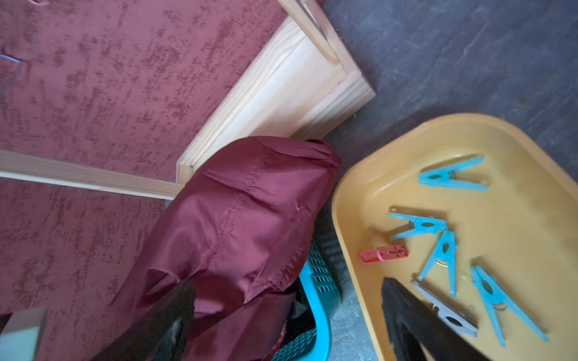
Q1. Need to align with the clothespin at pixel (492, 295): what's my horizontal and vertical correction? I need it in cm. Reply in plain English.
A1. 17.6 centimetres to the right and 7.4 centimetres down in the tool frame.

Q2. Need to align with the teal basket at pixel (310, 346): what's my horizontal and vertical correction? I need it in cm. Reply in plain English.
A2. 2.2 centimetres to the right and 12.7 centimetres down in the tool frame.

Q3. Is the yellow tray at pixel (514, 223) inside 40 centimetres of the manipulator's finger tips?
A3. Yep.

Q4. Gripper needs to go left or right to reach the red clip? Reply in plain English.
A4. Hmm, right.

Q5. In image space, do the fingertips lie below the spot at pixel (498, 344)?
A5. Nope.

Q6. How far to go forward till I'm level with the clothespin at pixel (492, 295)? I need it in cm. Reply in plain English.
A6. 5.1 centimetres or so.

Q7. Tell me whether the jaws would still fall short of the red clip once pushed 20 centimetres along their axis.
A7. Nope.

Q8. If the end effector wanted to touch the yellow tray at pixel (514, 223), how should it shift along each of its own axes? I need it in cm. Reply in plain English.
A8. The fingertips will meet the yellow tray at pixel (514, 223) after a gripper-frame move of 20.2 centimetres to the right, 2.7 centimetres down and 8.2 centimetres forward.

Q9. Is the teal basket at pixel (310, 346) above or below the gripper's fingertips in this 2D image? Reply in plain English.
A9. The teal basket at pixel (310, 346) appears below the gripper's fingertips in the 2D image.

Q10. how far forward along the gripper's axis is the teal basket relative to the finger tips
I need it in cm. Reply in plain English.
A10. That'd be 4.0 centimetres.

